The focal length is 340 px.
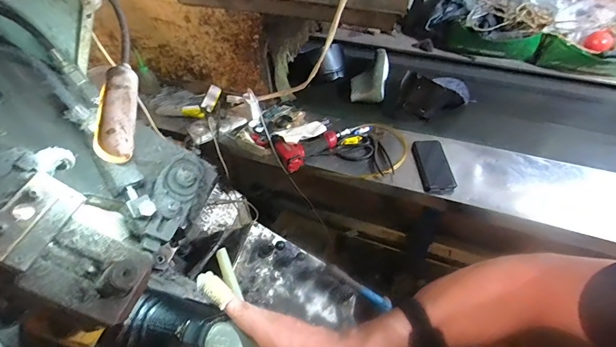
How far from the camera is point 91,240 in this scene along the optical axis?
0.708ft

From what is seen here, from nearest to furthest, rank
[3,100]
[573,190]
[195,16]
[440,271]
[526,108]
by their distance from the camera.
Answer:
1. [3,100]
2. [573,190]
3. [195,16]
4. [526,108]
5. [440,271]

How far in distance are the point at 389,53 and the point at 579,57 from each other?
60.8cm

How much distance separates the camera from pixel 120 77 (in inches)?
9.99

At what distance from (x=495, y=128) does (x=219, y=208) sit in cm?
94.2

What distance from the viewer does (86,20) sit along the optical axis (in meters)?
0.373

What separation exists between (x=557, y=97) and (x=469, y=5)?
1.410 ft

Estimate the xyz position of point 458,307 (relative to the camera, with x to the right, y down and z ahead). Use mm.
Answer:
(158, 141, 357)

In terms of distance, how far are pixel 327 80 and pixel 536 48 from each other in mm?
708

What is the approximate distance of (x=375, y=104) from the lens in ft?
4.012

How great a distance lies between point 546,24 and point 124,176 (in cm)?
130.6

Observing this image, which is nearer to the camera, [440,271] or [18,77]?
[18,77]

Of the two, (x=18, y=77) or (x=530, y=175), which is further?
(x=530, y=175)

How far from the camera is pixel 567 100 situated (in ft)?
3.612

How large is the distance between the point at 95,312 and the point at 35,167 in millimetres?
97

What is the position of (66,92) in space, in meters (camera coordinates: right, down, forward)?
(-0.259, -0.087, 0.365)

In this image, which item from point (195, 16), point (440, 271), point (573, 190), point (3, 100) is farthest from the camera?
point (440, 271)

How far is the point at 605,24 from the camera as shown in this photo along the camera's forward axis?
3.446 feet

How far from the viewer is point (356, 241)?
63.24 inches

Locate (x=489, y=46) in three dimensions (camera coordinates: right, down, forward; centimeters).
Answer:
(65.2, -45.5, 122.4)

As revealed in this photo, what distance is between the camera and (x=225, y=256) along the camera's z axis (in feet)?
2.008

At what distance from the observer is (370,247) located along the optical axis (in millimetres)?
1584

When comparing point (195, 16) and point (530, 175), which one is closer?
point (530, 175)
